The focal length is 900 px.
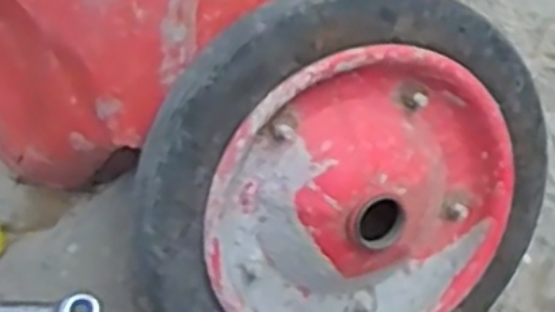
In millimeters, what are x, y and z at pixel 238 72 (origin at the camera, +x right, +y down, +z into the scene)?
(-23, -50, 538)

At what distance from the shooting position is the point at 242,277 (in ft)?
1.977

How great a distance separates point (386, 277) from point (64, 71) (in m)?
0.269

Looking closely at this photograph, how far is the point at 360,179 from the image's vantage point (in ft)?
1.912

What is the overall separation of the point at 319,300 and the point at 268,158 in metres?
0.120

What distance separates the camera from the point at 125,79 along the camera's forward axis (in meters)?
0.594

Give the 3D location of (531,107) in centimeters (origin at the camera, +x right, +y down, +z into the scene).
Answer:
(17.8, -3.4, 62.6)

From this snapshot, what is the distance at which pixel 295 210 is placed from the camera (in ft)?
1.926

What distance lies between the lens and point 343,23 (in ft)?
1.805

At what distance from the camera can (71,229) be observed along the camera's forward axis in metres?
0.712

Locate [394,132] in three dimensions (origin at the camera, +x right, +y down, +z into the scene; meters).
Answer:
(0.078, -0.016, 0.596)

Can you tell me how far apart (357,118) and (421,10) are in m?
0.082

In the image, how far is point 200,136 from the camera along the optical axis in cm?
54.2

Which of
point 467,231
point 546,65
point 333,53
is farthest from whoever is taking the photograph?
point 546,65

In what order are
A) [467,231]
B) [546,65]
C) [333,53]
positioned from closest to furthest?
[333,53] → [467,231] → [546,65]

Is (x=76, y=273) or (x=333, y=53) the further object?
(x=76, y=273)

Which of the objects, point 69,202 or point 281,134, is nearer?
point 281,134

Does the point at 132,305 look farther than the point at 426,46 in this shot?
Yes

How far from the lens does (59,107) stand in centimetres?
63.3

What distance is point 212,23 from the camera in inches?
22.35

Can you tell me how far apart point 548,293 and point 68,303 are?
0.374 meters

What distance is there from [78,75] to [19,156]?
113 mm

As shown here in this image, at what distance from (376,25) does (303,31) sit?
0.048 meters
